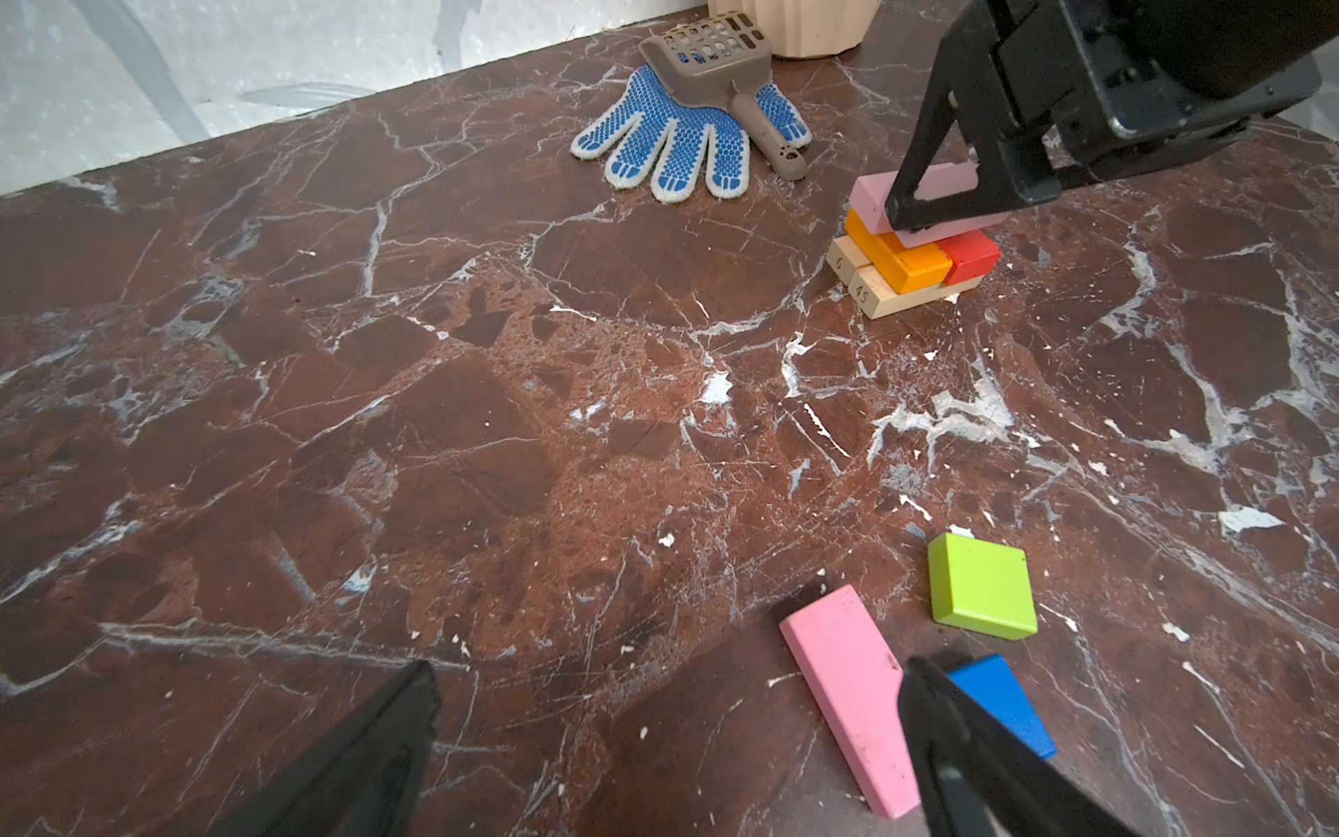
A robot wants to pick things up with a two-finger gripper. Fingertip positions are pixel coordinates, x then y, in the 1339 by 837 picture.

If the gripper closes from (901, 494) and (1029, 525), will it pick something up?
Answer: No

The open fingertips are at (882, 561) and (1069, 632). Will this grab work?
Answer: Yes

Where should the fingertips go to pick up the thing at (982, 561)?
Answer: [[903, 571], [1042, 607]]

